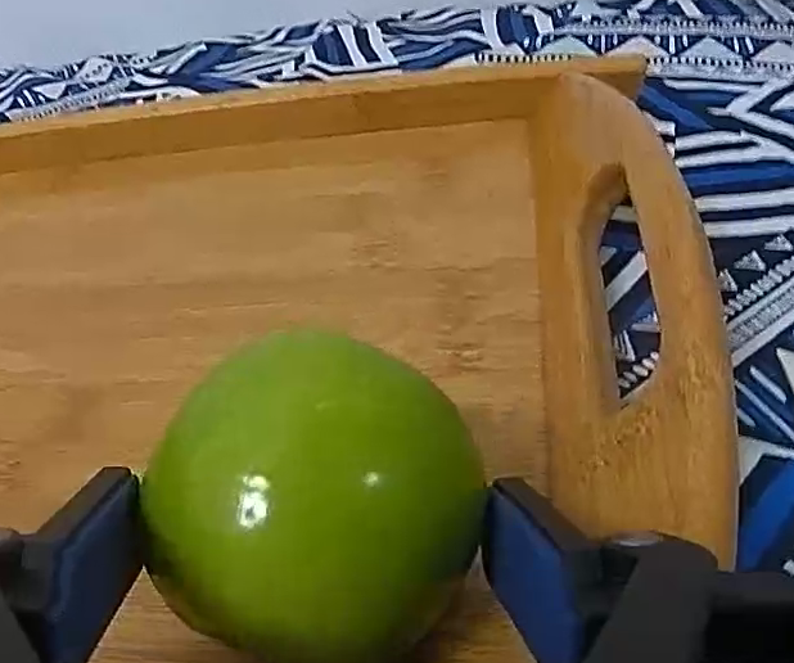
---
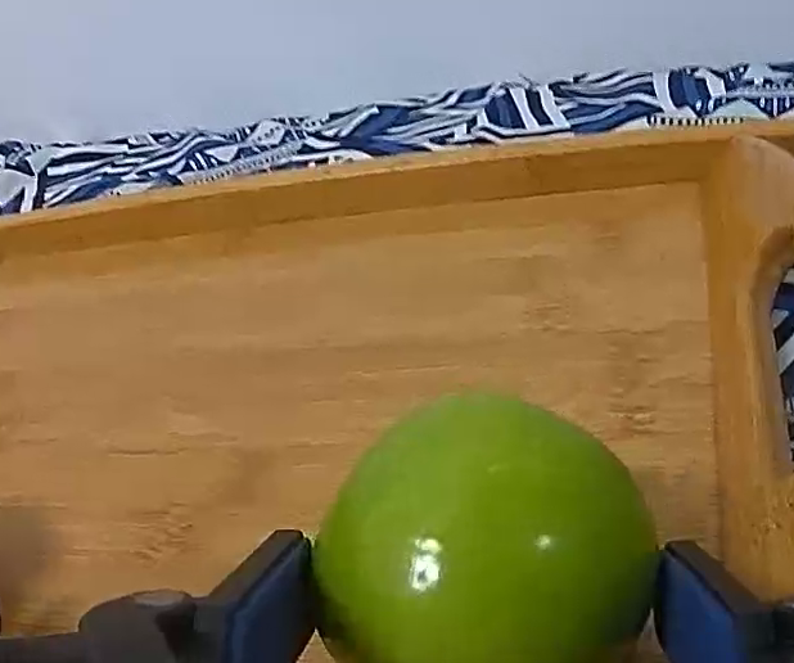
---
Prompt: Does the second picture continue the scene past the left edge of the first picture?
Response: yes

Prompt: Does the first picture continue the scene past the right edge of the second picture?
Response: yes

